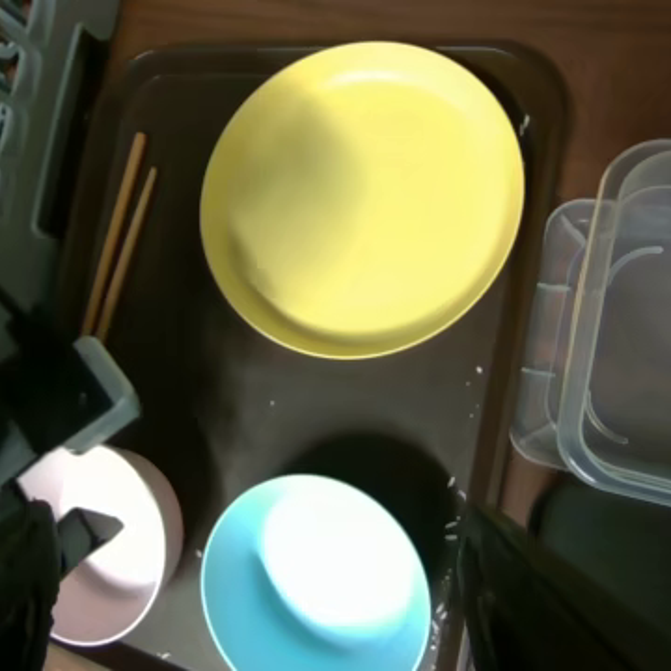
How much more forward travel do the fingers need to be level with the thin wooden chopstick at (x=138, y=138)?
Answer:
about 36.6 centimeters
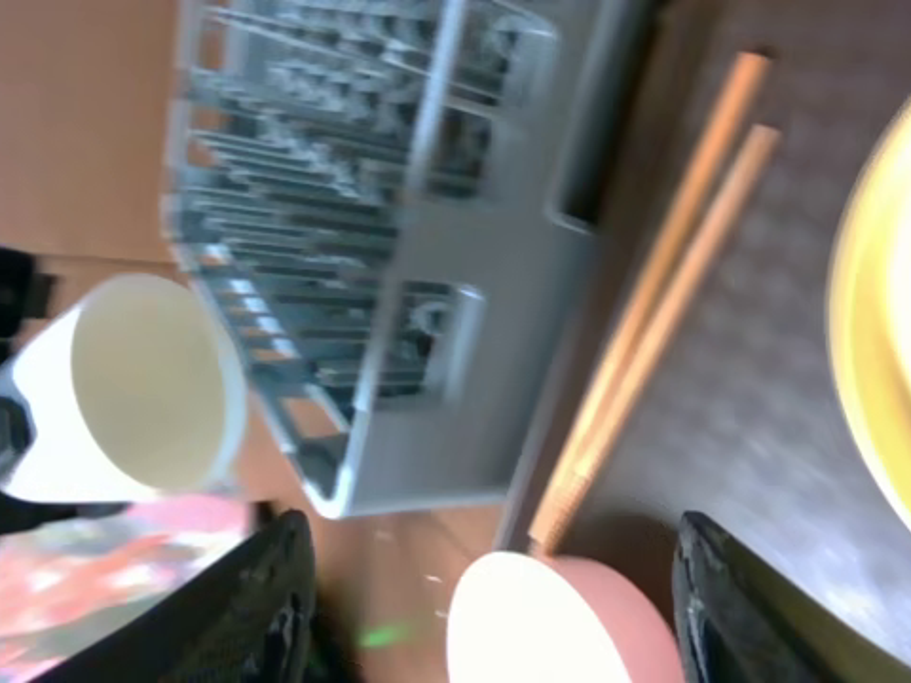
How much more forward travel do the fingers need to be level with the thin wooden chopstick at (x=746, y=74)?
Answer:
about 17.8 centimeters
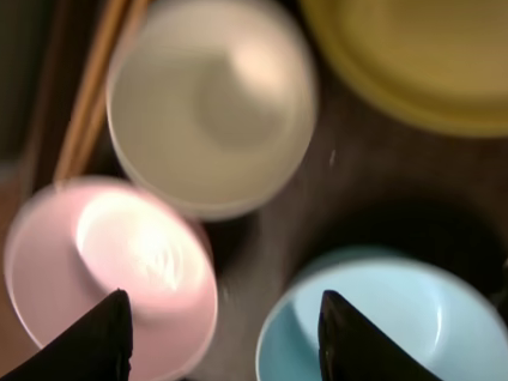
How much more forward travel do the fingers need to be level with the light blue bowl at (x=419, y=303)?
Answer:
about 10.1 centimeters
